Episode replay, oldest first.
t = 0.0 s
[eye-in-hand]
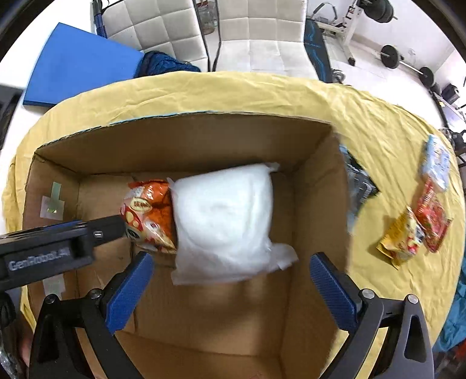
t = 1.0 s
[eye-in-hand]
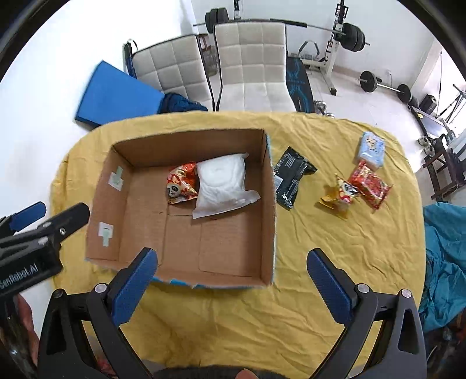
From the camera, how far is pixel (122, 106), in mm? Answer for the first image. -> 240 mm
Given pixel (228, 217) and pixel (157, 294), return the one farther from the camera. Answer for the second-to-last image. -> pixel (157, 294)
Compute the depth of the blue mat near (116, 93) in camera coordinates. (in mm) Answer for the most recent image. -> 555 mm
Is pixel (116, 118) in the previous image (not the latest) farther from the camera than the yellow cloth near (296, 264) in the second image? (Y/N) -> N
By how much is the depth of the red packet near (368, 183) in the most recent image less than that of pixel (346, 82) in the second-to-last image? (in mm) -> 759 mm
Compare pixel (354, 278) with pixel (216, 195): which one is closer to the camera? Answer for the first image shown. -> pixel (216, 195)
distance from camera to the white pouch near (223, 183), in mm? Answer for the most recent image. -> 306 mm
